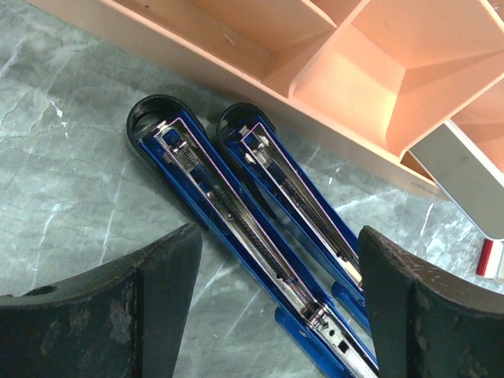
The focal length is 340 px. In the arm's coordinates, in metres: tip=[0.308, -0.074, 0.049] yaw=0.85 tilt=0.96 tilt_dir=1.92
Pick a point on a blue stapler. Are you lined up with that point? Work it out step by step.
Blue stapler: pixel (166, 134)
Where the gripper would land if lowered straight down: (253, 222)
Gap right in the picture ≈ -0.043 m
Gap up in the picture ≈ 0.041 m
Picture right, in the arm's axes = (cos(yaw), sin(yaw)) = (cos(0.85), sin(0.85)) = (0.660, 0.751)
Picture up, in the arm's axes = (-sin(yaw), cos(yaw)) = (-0.751, 0.660)
Move = gap right * picture right + gap up * picture up = -0.043 * (0.660, 0.751) + 0.041 * (-0.751, 0.660) = (-0.059, -0.005) m
New position = tip + move = (0.308, -0.074) + (-0.059, -0.005) = (0.249, -0.079) m
Distance to move = sqrt((-0.059)^2 + (-0.005)^2) = 0.059 m
Lined up (within 0.02 m)? 0.059 >= 0.02, so no
